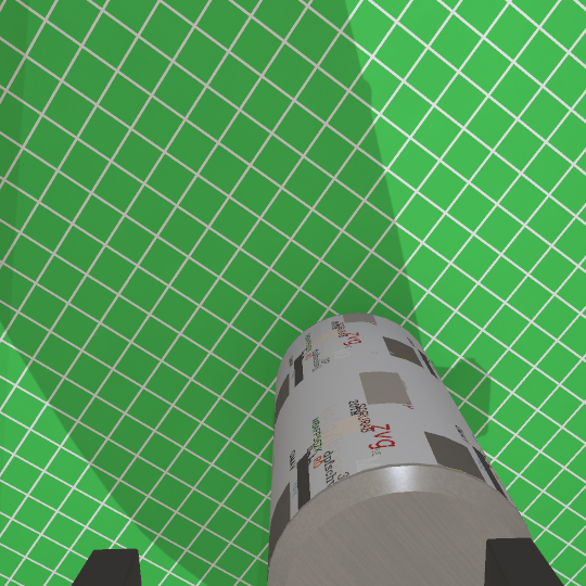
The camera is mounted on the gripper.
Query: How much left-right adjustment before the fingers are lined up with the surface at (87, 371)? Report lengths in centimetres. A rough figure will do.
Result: 9 cm to the left, roughly.
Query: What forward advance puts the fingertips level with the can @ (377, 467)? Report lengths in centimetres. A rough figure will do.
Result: Around 3 cm to go.
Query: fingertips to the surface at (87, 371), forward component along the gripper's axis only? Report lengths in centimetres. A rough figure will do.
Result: It's 14 cm.
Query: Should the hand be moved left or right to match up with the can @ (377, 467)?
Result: Right, that's it.
